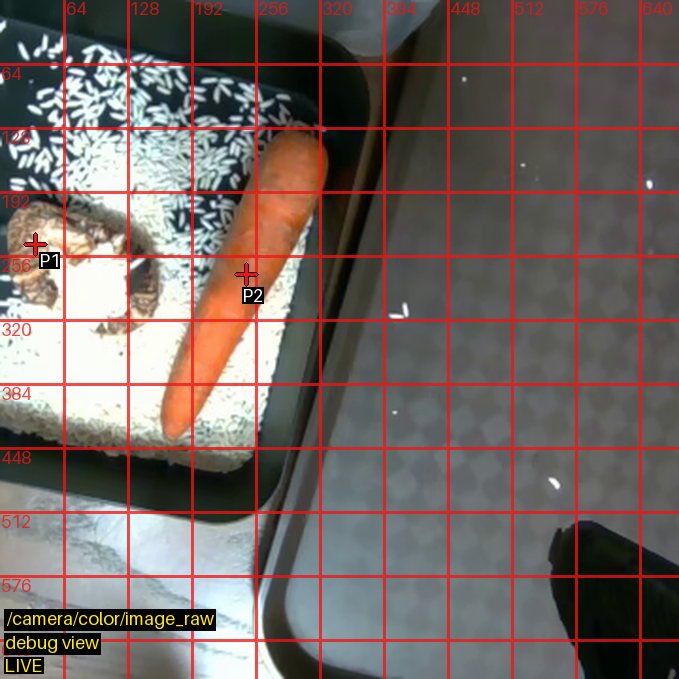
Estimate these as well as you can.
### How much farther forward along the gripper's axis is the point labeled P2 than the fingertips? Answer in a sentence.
The forward offset of the point labeled P2 from the gripper's fingertips along the approach axis is 15.5 cm.

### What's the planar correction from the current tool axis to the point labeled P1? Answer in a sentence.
To line the gripper up with the point labeled P1, it should move 8.7 cm to the left and 0.2 cm up.

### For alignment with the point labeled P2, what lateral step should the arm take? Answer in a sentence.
The lateral shift required before the jaws line up with the point labeled P2 is 0.7 cm to the left.

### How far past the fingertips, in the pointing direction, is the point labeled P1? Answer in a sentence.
Along the gripper's pointing direction, the point labeled P1 lies ahead of the fingertips by 15.5 cm.

